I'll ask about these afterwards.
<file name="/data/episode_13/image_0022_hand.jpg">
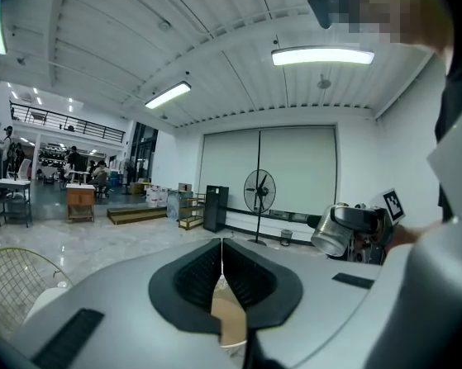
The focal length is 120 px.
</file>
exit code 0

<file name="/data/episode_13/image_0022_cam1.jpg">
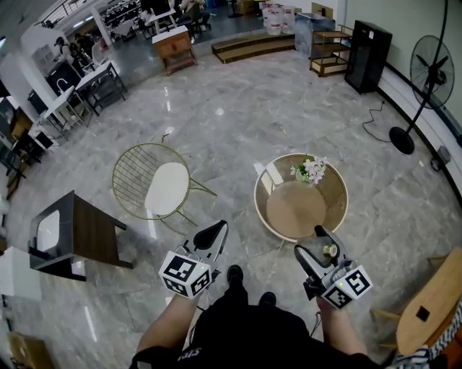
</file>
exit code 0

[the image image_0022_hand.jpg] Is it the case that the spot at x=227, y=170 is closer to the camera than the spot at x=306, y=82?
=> No
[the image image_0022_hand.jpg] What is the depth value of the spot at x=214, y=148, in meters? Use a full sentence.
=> The camera sees the spot at x=214, y=148 at a depth of 3.57m.
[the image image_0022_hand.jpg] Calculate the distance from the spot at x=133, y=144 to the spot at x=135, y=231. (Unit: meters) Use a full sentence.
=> The 3D distance between the spot at x=133, y=144 and the spot at x=135, y=231 comes to 5.88m.
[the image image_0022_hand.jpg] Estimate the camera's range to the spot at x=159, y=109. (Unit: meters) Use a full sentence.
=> Relative to the camera, the spot at x=159, y=109 sits at a depth of 2.72m.
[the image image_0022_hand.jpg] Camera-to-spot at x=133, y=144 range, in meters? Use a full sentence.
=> The photo places the spot at x=133, y=144 at a depth of 5.57m.
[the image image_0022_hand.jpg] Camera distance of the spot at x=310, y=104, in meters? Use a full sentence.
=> Seen from the camera, the spot at x=310, y=104 lies at a depth of 2.16m.
